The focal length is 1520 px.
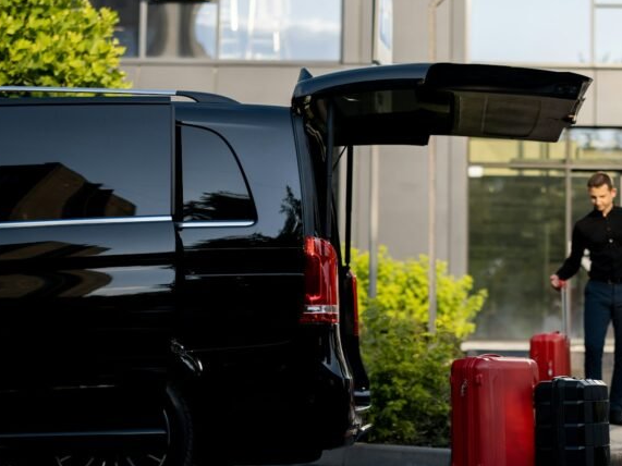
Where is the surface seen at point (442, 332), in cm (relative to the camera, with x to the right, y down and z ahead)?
(111, 84, 1282)

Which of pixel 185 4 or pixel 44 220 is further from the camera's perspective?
pixel 185 4

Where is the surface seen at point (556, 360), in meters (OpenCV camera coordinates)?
(1.93, 1.01, 11.92)

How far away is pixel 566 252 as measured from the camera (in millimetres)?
19541

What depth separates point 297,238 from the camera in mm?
7329

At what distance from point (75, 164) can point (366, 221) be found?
12.1 meters

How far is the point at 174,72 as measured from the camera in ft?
64.7

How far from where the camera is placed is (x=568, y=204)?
1963cm

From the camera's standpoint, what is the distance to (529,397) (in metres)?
7.95

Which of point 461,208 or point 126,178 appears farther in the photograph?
point 461,208

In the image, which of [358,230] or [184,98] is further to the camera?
[358,230]

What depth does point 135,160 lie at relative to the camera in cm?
746

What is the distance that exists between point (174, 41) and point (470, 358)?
1255 cm

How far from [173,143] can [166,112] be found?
16 centimetres

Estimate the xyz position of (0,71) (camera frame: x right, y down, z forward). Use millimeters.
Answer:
(-2899, -1514, 14453)

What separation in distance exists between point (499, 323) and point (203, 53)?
5.19 metres

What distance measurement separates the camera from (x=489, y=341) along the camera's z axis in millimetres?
19542

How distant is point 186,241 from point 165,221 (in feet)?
0.47

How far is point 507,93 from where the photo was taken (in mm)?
7827

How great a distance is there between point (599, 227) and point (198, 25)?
9.13 m

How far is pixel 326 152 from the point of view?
26.4 feet
